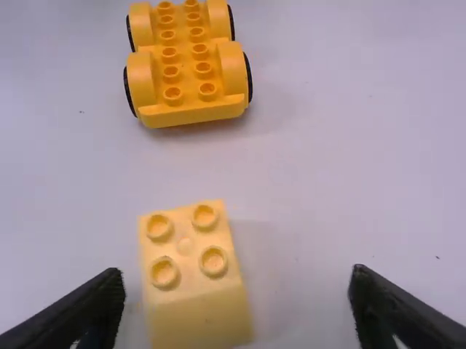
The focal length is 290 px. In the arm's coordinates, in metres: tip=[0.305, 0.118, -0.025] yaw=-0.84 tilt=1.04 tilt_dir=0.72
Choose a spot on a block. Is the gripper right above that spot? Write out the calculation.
Block: at (191, 273)
Where the gripper would land: (235, 282)
Offset right in the picture ≈ -0.014 m
Offset up in the picture ≈ 0.002 m
Picture right, in the arm's axes = (cos(yaw), sin(yaw)) = (cos(-0.84), sin(-0.84)) = (0.667, -0.745)
Picture up, in the arm's axes = (-sin(yaw), cos(yaw)) = (0.745, 0.667)
Move = offset right * picture right + offset up * picture up = -0.014 * (0.667, -0.745) + 0.002 * (0.745, 0.667) = (-0.008, 0.012) m
Goal = tip + move = (0.305, 0.118) + (-0.008, 0.012) = (0.297, 0.130) m
Distance to move = sqrt((-0.008)^2 + 0.012^2) = 0.014 m
Lined up (within 0.02 m)? 0.014 < 0.02, so yes
